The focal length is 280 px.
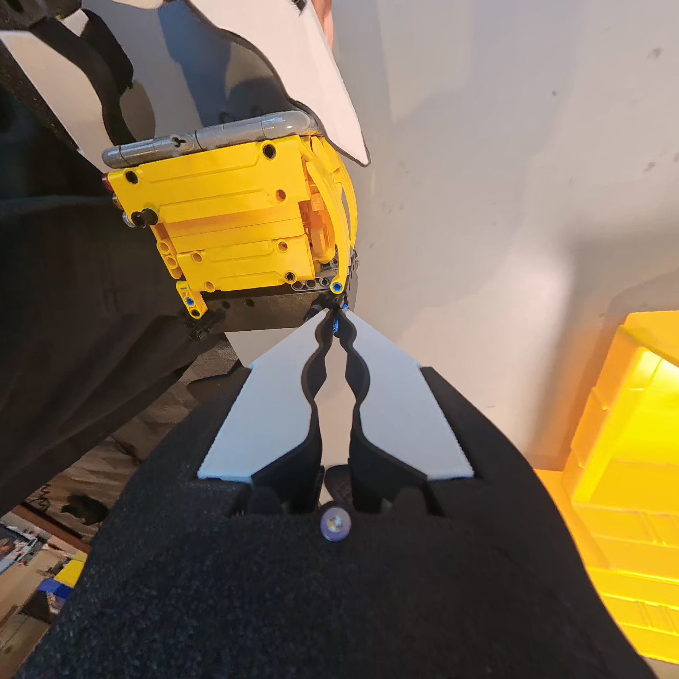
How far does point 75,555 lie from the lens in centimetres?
167.8

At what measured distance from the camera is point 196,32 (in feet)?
0.589

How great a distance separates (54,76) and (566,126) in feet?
0.831

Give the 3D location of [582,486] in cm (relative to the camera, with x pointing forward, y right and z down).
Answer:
(26.7, 22.7, 13.8)

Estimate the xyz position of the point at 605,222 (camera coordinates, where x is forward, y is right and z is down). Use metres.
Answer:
(0.189, 0.177, -0.078)

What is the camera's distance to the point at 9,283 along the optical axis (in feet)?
0.652

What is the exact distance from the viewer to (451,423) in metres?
0.076

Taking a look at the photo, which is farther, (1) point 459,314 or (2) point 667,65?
(1) point 459,314

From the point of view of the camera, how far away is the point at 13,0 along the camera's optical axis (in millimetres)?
99

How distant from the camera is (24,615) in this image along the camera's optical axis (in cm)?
325.8

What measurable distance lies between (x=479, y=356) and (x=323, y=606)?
267 millimetres

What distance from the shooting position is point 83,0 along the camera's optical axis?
182 mm

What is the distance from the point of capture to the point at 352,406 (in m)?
0.354

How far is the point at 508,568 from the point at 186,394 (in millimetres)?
1934

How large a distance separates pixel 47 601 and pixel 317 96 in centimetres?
527.5

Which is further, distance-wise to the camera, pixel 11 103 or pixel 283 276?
pixel 11 103

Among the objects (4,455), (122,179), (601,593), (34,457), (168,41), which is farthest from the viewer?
(601,593)

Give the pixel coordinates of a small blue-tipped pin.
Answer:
[335, 323]
